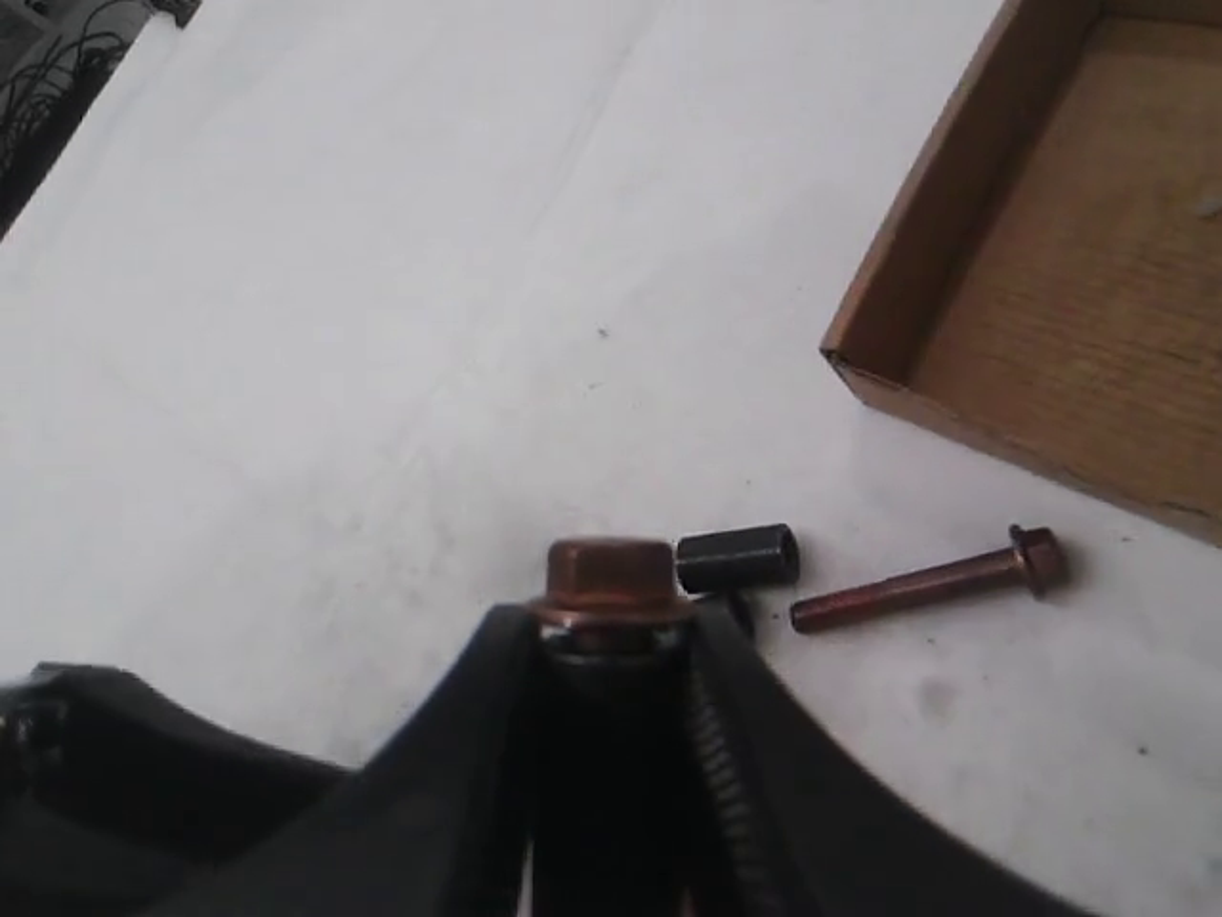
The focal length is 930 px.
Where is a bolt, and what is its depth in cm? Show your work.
Position in the image: (611, 570)
Edges: (548, 583), (674, 579)
Apparent size = √((674 − 548)² + (583 − 579)²) = 126 px
Actual size ≈ 1.5 cm
Depth = focal length × actual size / apparent size = 930 × 1.5 / 126 = 11.1 cm
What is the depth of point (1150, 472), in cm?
24.7
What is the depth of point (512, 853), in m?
0.09
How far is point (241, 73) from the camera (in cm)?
54.3
